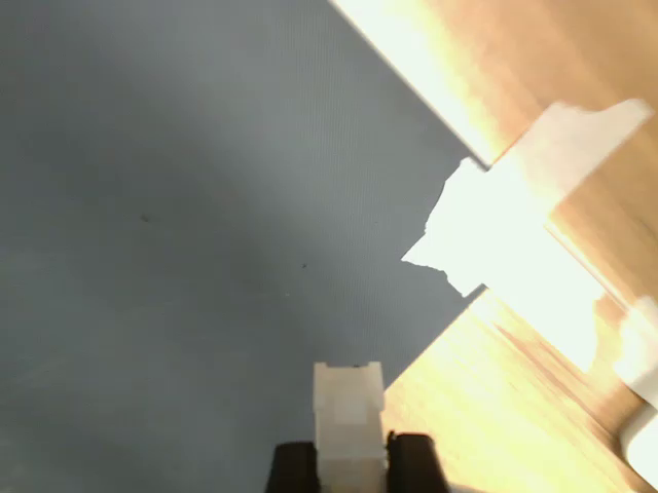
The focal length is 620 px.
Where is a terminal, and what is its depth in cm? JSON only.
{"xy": [349, 416], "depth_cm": 10.1}
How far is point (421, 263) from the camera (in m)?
0.239
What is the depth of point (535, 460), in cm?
26.9
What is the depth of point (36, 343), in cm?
22.9
